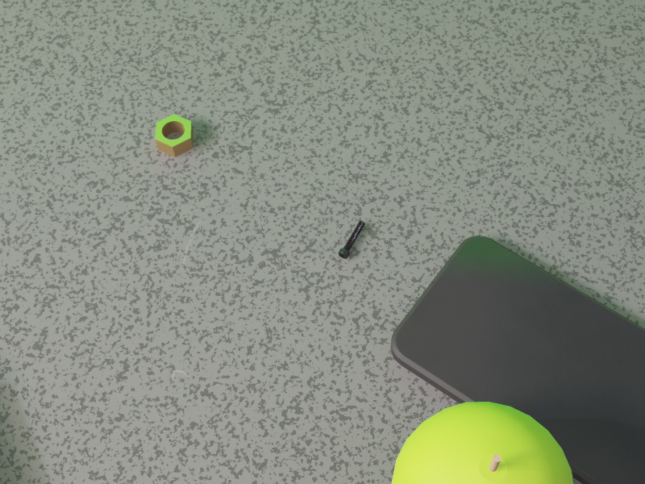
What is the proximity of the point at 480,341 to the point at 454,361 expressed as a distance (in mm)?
14

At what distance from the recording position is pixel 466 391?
1.259ft

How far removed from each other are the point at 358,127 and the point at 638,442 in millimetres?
186

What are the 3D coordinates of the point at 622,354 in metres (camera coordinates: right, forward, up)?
(0.118, 0.390, -0.044)

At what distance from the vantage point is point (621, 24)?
1.601 ft

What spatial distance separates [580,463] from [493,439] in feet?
0.207

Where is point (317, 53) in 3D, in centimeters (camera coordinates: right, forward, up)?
(-0.3, 48.2, 9.2)

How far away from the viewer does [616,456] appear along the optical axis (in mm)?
370

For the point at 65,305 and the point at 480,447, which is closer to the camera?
the point at 480,447

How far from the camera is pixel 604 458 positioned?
0.369m

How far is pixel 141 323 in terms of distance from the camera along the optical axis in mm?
410

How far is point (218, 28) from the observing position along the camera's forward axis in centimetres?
49.1

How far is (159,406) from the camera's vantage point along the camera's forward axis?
39.2cm

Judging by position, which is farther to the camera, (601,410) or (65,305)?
(65,305)

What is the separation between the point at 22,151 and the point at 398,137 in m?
0.174

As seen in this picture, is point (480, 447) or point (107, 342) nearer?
point (480, 447)

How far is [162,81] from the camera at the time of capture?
1.559 feet
